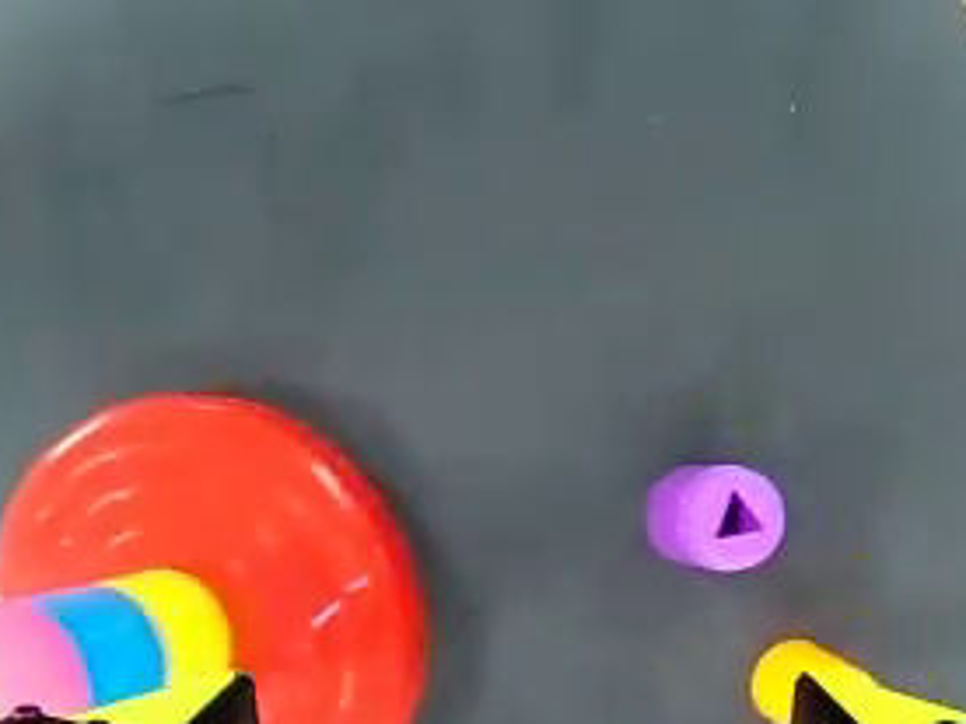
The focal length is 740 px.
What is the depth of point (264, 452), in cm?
23.3
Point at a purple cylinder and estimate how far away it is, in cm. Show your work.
Pixel: (712, 515)
Edge pixels: (714, 466), (714, 568)
Size in the image = 568 − 466 = 102 px
Actual size ≈ 3.0 cm
Distance from the camera = focal length × actual size ÷ size in the image = 740 × 3.0 ÷ 102 = 21.8 cm
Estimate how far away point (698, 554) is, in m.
0.215
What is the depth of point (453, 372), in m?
0.261
